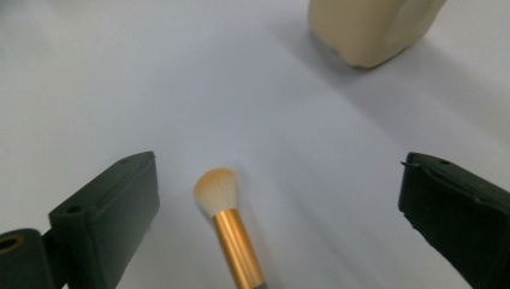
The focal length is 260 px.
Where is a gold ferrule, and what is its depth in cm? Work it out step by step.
Position in the image: (231, 231)
Edges: (225, 254), (251, 244)
Apparent span = sqrt((251 - 225)^2 + (254 - 244)^2) = 28 px
Real span: about 1.6 cm
Depth = focal length * real span / apparent span = 260 * 1.6 / 28 = 14.9 cm
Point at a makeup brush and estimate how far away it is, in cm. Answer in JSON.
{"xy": [214, 189], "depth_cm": 16.2}
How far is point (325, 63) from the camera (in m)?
0.224
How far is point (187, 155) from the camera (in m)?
0.201
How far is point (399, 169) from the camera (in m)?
0.178
